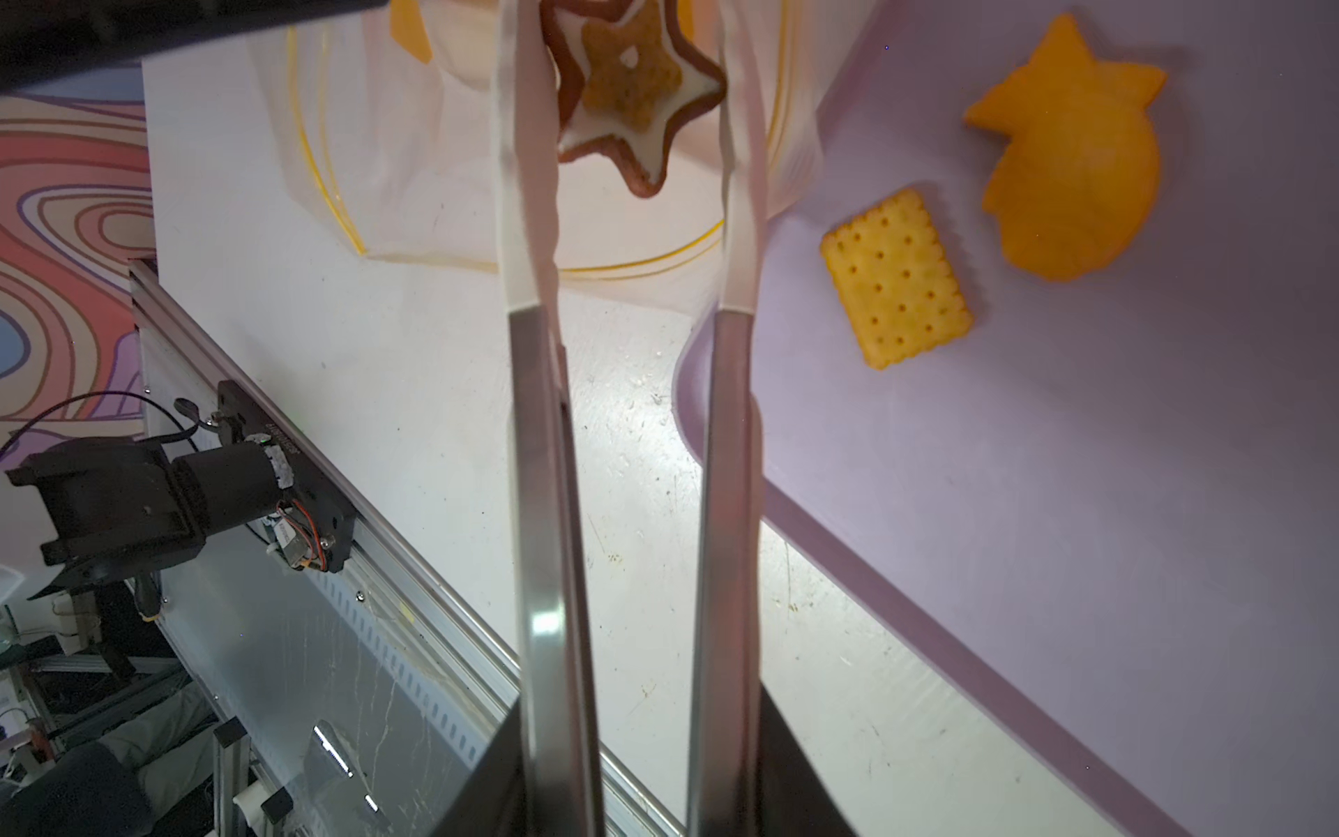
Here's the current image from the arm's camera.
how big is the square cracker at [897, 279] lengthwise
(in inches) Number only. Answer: 1.9
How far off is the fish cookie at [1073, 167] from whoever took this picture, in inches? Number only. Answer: 5.1
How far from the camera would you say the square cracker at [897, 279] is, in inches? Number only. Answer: 6.3
